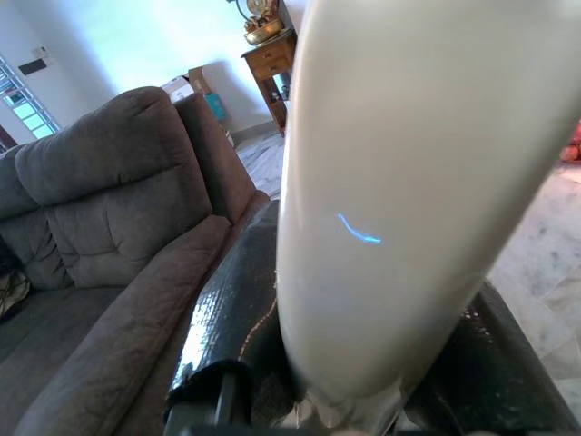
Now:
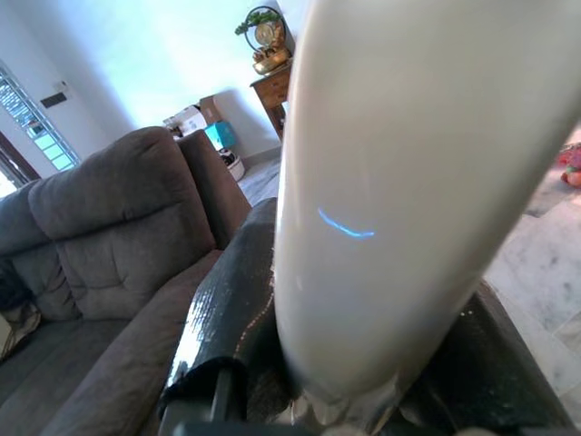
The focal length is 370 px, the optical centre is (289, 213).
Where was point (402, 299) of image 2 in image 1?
moved
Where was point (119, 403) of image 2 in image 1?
[120, 362]
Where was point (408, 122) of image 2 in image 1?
out of view
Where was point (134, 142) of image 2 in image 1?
[129, 102]
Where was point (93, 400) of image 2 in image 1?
[94, 359]
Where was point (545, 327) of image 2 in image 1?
[532, 293]
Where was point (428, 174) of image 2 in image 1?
out of view
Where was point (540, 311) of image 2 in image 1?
[528, 278]
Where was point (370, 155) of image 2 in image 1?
out of view
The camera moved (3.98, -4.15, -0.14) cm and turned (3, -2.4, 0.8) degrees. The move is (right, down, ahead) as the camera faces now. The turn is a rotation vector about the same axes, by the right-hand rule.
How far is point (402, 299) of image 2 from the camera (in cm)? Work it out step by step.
In image 1: it moved, so can't triangulate
Depth ≈ 7.0 cm
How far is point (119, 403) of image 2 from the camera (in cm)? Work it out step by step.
In image 1: (120, 362)
Lens distortion: small
Corrected for the turn = (120, 362) rotated by (-3, 2.4, -0.8) degrees = (137, 384)
Disparity in y = 384 - 403 = -19 px
Pixels from centre = 384 - 213 = 171 px
Depth = (focal length × move down - pixels from centre × move ahead) / disparity = (370 × (-4.15) - 171 × (-0.14)) / (-19) = (-1535.5 - (-23.94)) / (-19) = -1511.56 / (-19) = 79.6 cm
